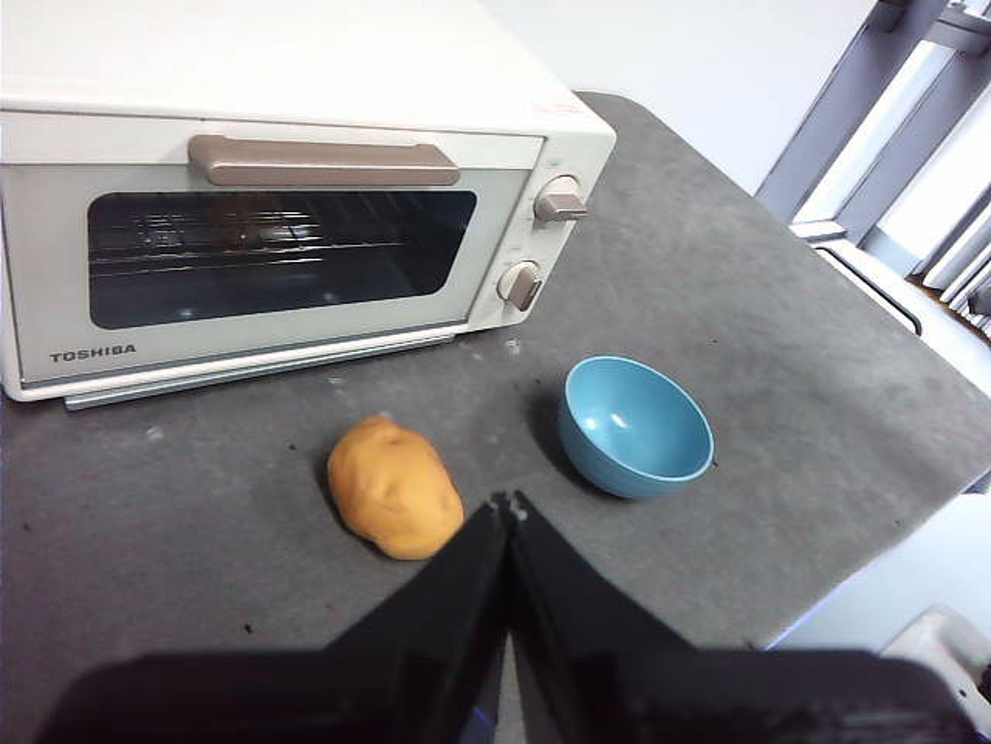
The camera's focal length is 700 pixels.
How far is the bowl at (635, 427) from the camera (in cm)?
50.8
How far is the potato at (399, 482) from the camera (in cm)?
39.8
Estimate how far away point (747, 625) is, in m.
0.487
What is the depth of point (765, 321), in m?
0.805
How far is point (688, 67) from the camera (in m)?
1.232
